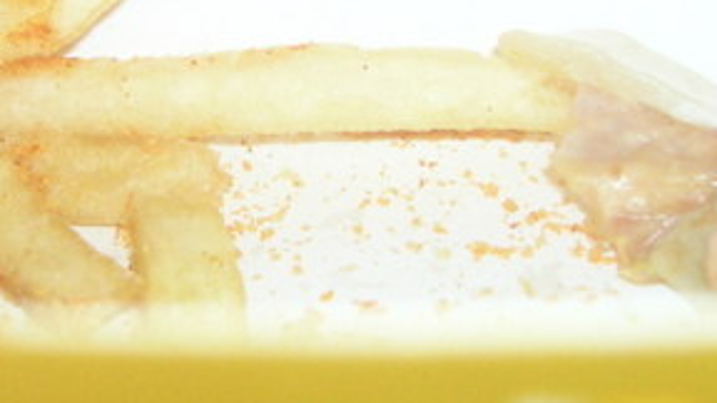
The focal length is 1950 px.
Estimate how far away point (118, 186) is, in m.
0.151
